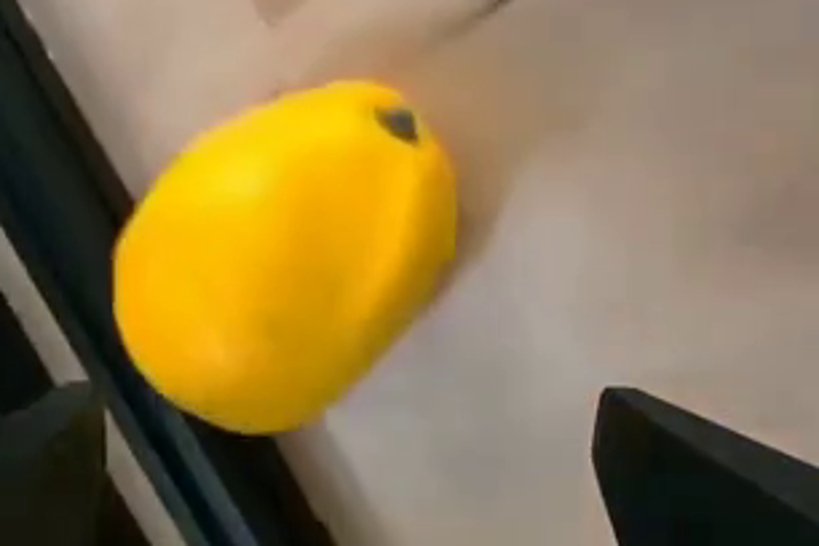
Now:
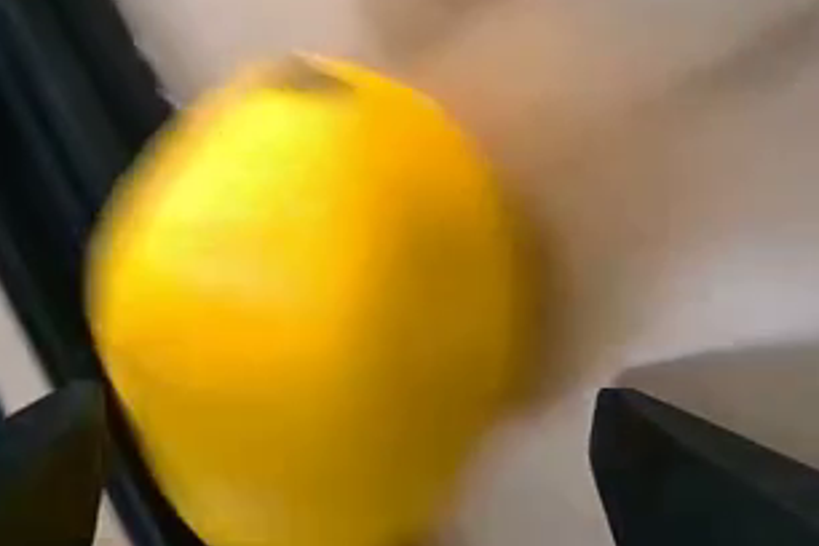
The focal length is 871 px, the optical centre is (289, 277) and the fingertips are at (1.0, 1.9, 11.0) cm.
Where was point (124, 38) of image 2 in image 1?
[13, 6]
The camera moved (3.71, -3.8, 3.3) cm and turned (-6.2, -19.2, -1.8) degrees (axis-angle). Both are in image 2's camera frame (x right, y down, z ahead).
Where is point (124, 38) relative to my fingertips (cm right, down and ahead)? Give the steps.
Same point in image 1: (13, 6)
Lens distortion: small
Without the rotation = (13, 6) rotated by (6.2, 19.2, 1.8) degrees = (319, -91)
Shift in x = 319 - 124 = 195 px
Pixels from centre = 319 - 289 = 30 px
Depth = (focal length * move right - pixels from centre * move ahead) / shift = (871 * 3.71 - 30 * 3.3) / 195 = (3231.41 - 99) / 195 = 3132.41 / 195 = 16.1 cm
Right of the camera = (x - centre x) * depth / focal length = (124 - 289) * 16.1 / 871 = -3.0 cm
Down from the camera = (y - centre y) * depth / focal length = (38 - 277) * 16.1 / 871 = -4.4 cm
Offset = (right, down, depth) - fingertips = (-3.0, -4.4, 16.1) - (1.0, 1.9, 11.0) = (-4.0, -6.3, 5.1) cm
Is that point where the fingertips would close? no
